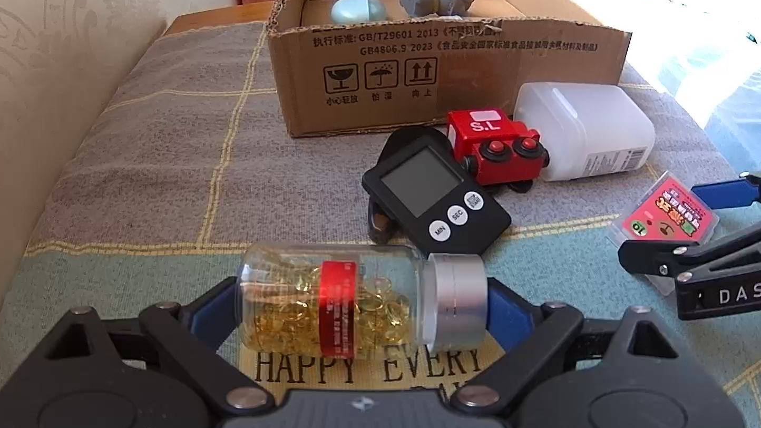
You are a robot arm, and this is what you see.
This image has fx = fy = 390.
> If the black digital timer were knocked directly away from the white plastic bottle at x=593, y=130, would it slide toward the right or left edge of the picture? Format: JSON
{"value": "left"}
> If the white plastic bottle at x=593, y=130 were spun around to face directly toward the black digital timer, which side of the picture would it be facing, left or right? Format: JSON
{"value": "left"}
